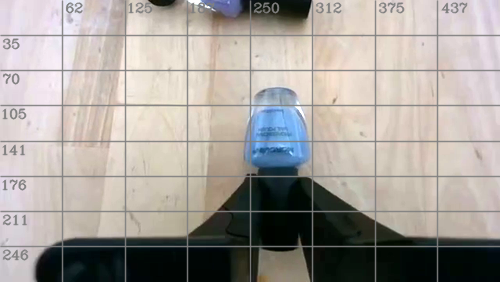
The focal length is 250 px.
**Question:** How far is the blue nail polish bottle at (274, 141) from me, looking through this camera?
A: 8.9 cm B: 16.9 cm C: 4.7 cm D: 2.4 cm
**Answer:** A

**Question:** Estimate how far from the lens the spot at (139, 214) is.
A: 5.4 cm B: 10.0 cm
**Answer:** B

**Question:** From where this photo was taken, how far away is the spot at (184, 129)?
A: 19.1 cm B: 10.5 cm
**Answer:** B

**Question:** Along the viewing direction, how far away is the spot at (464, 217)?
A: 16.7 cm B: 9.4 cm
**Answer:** B

